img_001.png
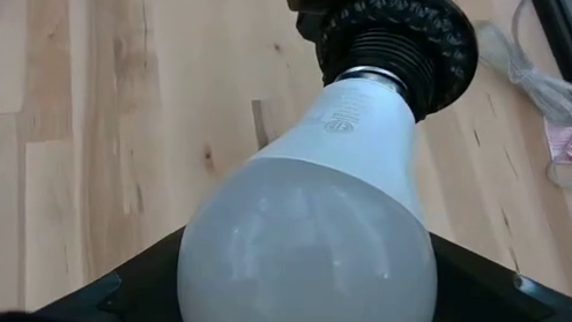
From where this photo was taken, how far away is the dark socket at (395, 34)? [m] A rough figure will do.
0.16
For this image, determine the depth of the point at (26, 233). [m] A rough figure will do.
0.32
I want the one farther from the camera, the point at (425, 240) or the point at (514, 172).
point at (514, 172)
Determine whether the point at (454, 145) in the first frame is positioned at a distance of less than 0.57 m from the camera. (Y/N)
Y.
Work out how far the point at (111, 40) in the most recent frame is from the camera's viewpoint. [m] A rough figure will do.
0.39
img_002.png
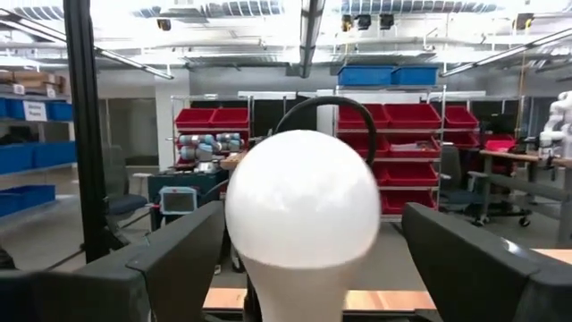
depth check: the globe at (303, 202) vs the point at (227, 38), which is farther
point at (227, 38)
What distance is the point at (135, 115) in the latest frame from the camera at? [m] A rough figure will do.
4.83
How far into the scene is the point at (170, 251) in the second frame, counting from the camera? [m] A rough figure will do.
0.07
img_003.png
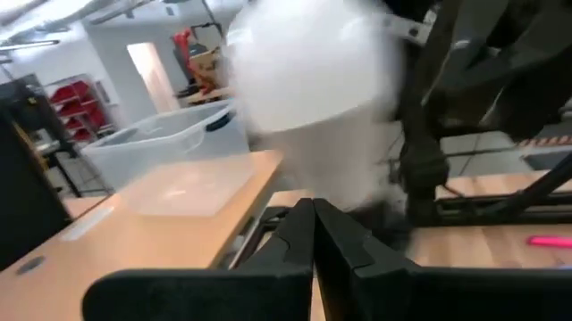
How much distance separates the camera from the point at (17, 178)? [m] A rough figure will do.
0.85
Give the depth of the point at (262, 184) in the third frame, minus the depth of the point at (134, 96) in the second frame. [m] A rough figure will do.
-3.91
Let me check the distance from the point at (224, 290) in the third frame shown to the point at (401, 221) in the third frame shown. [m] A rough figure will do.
0.66
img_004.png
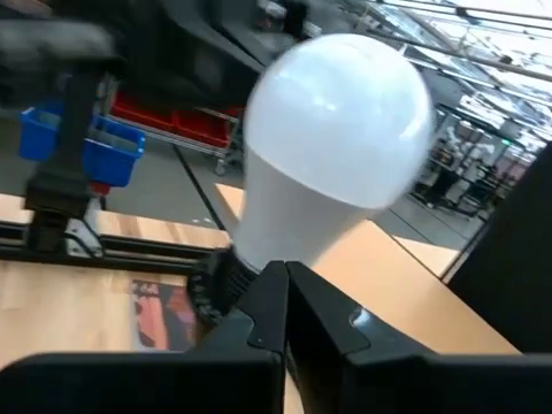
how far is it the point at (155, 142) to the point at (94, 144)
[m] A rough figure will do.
1.95
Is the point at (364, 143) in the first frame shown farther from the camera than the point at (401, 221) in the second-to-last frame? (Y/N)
N.
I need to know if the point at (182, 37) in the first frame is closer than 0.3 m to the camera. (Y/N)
N.
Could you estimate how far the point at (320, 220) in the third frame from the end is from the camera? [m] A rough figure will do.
0.10
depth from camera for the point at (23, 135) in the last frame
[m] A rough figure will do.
1.66
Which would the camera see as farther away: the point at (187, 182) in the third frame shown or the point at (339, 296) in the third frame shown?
point at (187, 182) in the third frame shown
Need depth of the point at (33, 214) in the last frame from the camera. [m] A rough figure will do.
0.52
